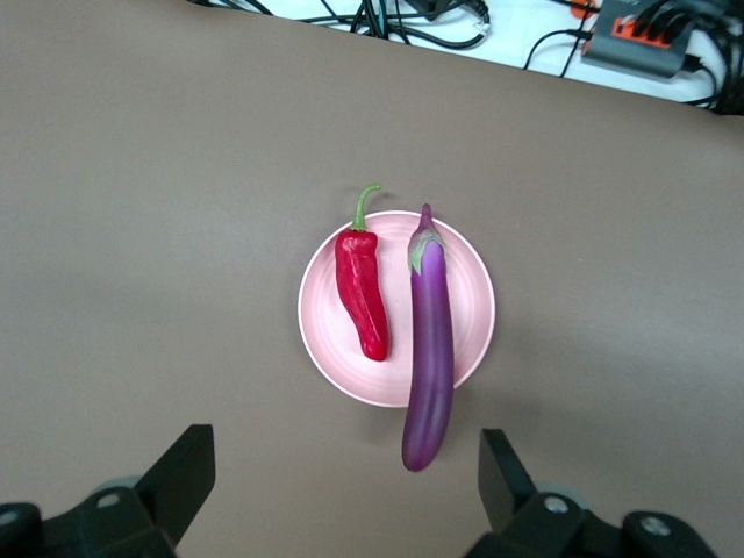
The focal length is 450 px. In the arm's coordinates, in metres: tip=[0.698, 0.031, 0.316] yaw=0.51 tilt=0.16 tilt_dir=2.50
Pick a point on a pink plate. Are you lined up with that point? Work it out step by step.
Pink plate: pixel (380, 384)
Where the gripper would land: (387, 360)
Offset right in the picture ≈ -0.006 m
Offset up in the picture ≈ -0.024 m
Picture right, in the arm's axes = (cos(yaw), sin(yaw)) = (cos(0.51), sin(0.51)) = (0.873, 0.488)
Picture up, in the arm's axes = (-sin(yaw), cos(yaw)) = (-0.488, 0.873)
Move = offset right × picture right + offset up × picture up = -0.006 × (0.873, 0.488) + (-0.024) × (-0.488, 0.873) = (0.006, -0.024) m
Goal = tip + move = (0.698, 0.031) + (0.006, -0.024) = (0.704, 0.007) m
Length of the move = √(0.006² + (-0.024)²) = 0.025 m
Lined up (within 0.02 m)? 0.025 ≥ 0.02, so no
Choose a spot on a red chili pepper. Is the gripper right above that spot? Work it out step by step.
Red chili pepper: pixel (357, 284)
Where the gripper would land: (387, 360)
Offset right in the picture ≈ -0.025 m
Offset up in the picture ≈ 0.080 m
Picture right, in the arm's axes = (cos(yaw), sin(yaw)) = (cos(0.51), sin(0.51)) = (0.873, 0.488)
Picture up, in the arm's axes = (-sin(yaw), cos(yaw)) = (-0.488, 0.873)
Move = offset right × picture right + offset up × picture up = -0.025 × (0.873, 0.488) + 0.080 × (-0.488, 0.873) = (-0.061, 0.058) m
Goal = tip + move = (0.698, 0.031) + (-0.061, 0.058) = (0.637, 0.089) m
Length of the move = √((-0.061)² + 0.058²) = 0.084 m
Lined up (within 0.02 m)? 0.084 ≥ 0.02, so no
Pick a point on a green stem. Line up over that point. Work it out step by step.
Green stem: pixel (357, 226)
Where the gripper would land: (387, 360)
Offset right in the picture ≈ -0.025 m
Offset up in the picture ≈ 0.136 m
Picture right, in the arm's axes = (cos(yaw), sin(yaw)) = (cos(0.51), sin(0.51)) = (0.873, 0.488)
Picture up, in the arm's axes = (-sin(yaw), cos(yaw)) = (-0.488, 0.873)
Move = offset right × picture right + offset up × picture up = -0.025 × (0.873, 0.488) + 0.136 × (-0.488, 0.873) = (-0.088, 0.107) m
Goal = tip + move = (0.698, 0.031) + (-0.088, 0.107) = (0.610, 0.138) m
Length of the move = √((-0.088)² + 0.107²) = 0.139 m
Lined up before the move (within 0.02 m)? 0.139 ≥ 0.02, so no
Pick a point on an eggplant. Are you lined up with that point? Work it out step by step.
Eggplant: pixel (433, 383)
Where the gripper would land: (387, 360)
Offset right in the picture ≈ 0.045 m
Offset up in the picture ≈ -0.015 m
Picture right, in the arm's axes = (cos(yaw), sin(yaw)) = (cos(0.51), sin(0.51)) = (0.873, 0.488)
Picture up, in the arm's axes = (-sin(yaw), cos(yaw)) = (-0.488, 0.873)
Move = offset right × picture right + offset up × picture up = 0.045 × (0.873, 0.488) + (-0.015) × (-0.488, 0.873) = (0.047, 0.009) m
Goal = tip + move = (0.698, 0.031) + (0.047, 0.009) = (0.745, 0.040) m
Length of the move = √(0.047² + 0.009²) = 0.048 m
Lined up (within 0.02 m)? 0.048 ≥ 0.02, so no
